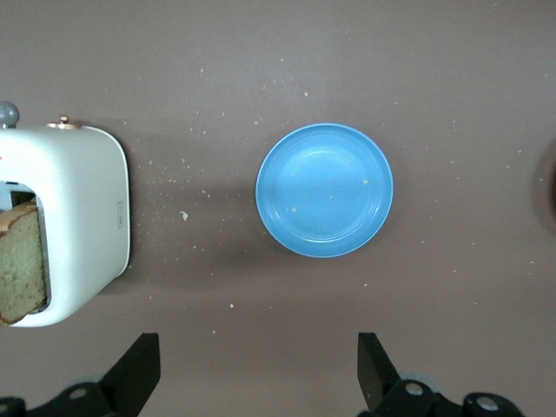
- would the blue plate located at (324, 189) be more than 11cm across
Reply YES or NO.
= YES
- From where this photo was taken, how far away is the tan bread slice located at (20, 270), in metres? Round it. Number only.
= 0.33
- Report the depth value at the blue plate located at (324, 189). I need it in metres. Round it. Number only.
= 0.50
